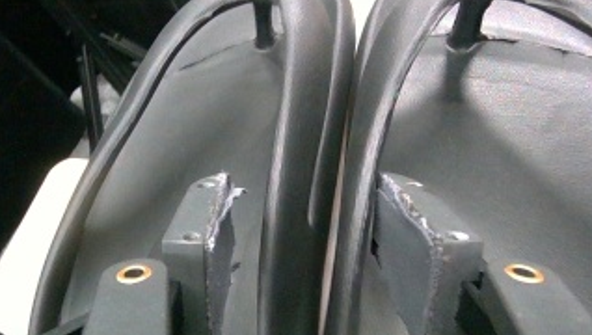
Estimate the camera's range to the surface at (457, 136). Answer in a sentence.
Its depth is about 15.8 cm.
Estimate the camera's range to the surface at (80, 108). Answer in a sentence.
Its depth is about 140.1 cm.
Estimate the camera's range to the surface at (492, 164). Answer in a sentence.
Its depth is about 15.0 cm.
